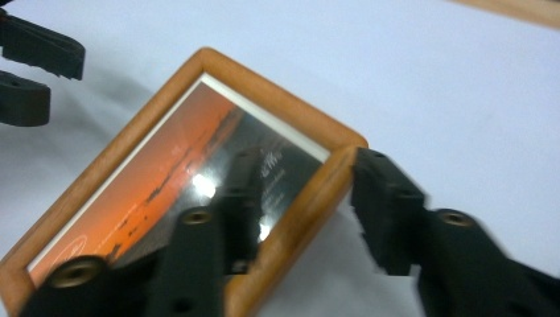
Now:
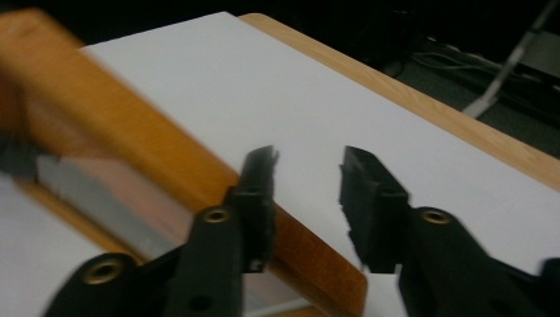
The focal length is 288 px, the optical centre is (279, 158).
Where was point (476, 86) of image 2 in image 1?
out of view
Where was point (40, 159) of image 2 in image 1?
moved
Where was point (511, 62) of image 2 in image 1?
out of view
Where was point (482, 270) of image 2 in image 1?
on the gripper
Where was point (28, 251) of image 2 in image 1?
out of view
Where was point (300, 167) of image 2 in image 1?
[309, 93]
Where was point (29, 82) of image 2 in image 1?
moved
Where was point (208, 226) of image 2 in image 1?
on the gripper
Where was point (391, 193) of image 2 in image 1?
on the gripper
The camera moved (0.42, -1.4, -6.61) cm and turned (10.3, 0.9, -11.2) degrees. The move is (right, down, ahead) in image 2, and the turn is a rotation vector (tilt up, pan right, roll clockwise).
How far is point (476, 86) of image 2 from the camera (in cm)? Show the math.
Match in image 1: out of view, so can't triangulate
Depth: about 162.9 cm
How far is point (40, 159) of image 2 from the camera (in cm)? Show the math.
Match in image 1: it moved, so can't triangulate
Depth: about 13.4 cm
